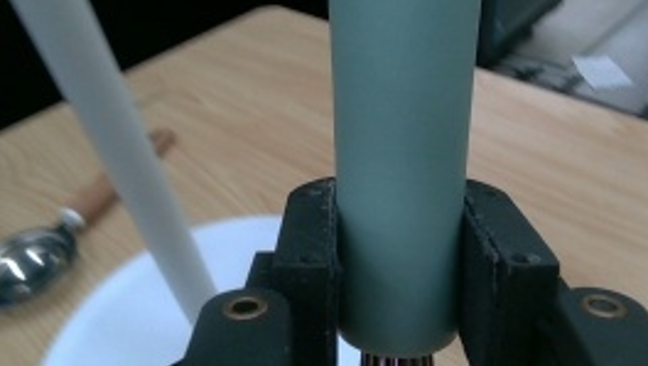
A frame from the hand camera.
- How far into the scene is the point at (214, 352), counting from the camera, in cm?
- 6.2 centimetres
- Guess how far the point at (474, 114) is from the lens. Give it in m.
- 0.450 metres
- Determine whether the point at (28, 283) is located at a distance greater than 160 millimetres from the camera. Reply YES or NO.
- YES
